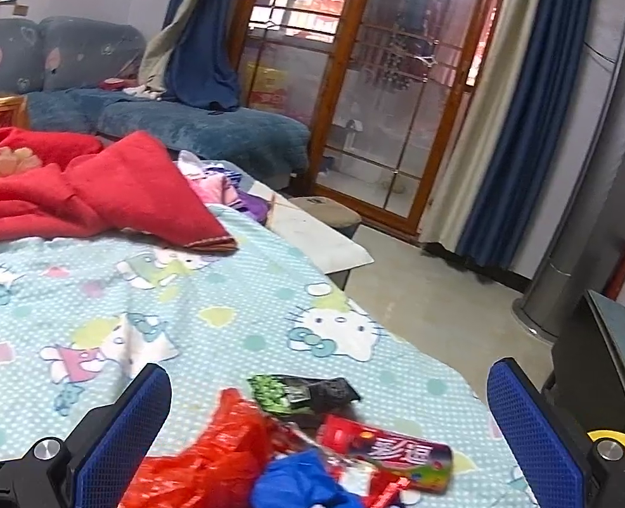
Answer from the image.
- Which sits further from the lens, the spot at column 319, row 290 or the spot at column 309, row 16?
- The spot at column 309, row 16 is farther.
- Estimate how far from the lens the spot at column 478, row 201 is.
- 1.88 metres from the camera.
- Report the depth value at the spot at column 110, row 375.
- Close to 0.24 metres.
- Which is farther from the spot the photo was taken from, the spot at column 336, row 111 or the spot at column 481, row 433?
- It's the spot at column 336, row 111.
- what is distance of the spot at column 388, row 134 to the camera
- Depth: 2.37 metres.
